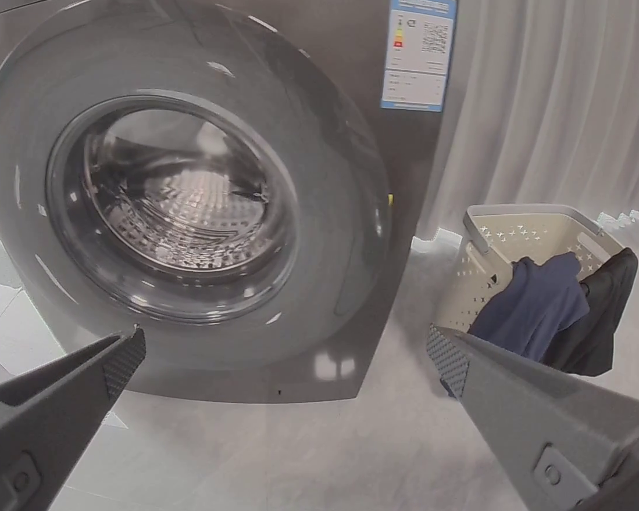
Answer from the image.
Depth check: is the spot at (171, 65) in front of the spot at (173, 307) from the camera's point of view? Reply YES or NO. YES
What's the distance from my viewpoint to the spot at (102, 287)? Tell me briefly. 14.5 inches from the camera.
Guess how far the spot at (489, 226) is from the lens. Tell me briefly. It's about 26.5 inches away.
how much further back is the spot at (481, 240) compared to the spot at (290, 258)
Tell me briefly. Roughly 8.5 inches.
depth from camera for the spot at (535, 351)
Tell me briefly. Around 18.7 inches.
